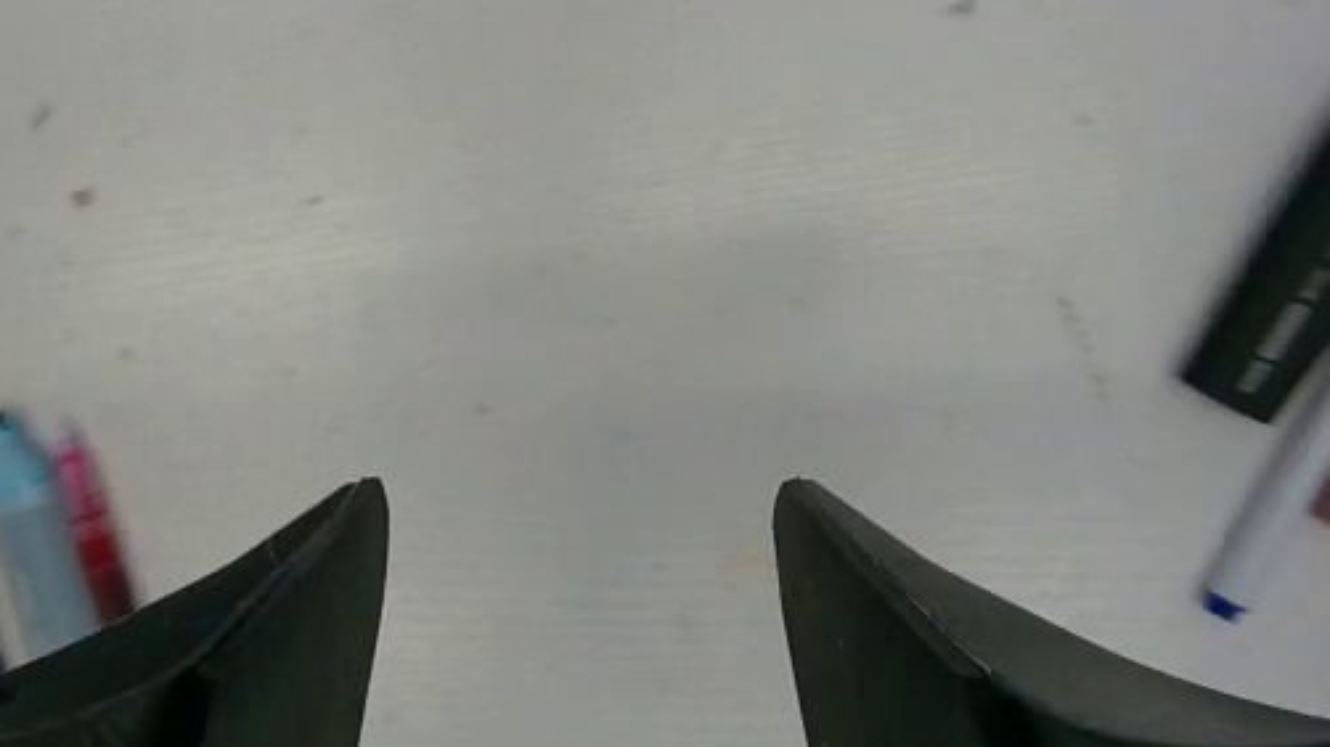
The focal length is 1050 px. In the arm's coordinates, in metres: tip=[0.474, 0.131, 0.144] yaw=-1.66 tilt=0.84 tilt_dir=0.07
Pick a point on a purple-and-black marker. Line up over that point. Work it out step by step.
Purple-and-black marker: at (1328, 245)
Going straight down, the gripper lands at: (669, 375)
Offset right in the picture: about 0.153 m
Offset up in the picture: about 0.034 m
Picture right, in the arm's axes = (cos(yaw), sin(yaw)) = (cos(-1.66), sin(-1.66)) = (-0.089, -0.996)
Picture up, in the arm's axes = (-sin(yaw), cos(yaw)) = (0.996, -0.089)
Move = offset right * picture right + offset up * picture up = 0.153 * (-0.089, -0.996) + 0.034 * (0.996, -0.089) = (0.020, -0.155) m
Target = tip + move = (0.474, 0.131) + (0.020, -0.155) = (0.494, -0.024) m
Length of the move = sqrt(0.020^2 + (-0.155)^2) = 0.156 m
Lined up before the move (within 0.02 m)? 0.156 >= 0.02, so no
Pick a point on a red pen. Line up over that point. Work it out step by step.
Red pen: at (75, 464)
Going straight down, the gripper lands at: (669, 375)
Offset right in the picture: about -0.170 m
Offset up in the picture: about -0.028 m
Picture right, in the arm's axes = (cos(yaw), sin(yaw)) = (cos(-1.66), sin(-1.66)) = (-0.089, -0.996)
Picture up, in the arm's axes = (-sin(yaw), cos(yaw)) = (0.996, -0.089)
Move = offset right * picture right + offset up * picture up = -0.170 * (-0.089, -0.996) + (-0.028) * (0.996, -0.089) = (-0.013, 0.172) m
Target = tip + move = (0.474, 0.131) + (-0.013, 0.172) = (0.461, 0.303) m
Length of the move = sqrt((-0.013)^2 + 0.172^2) = 0.172 m
Lined up before the move (within 0.02 m)? 0.172 >= 0.02, so no
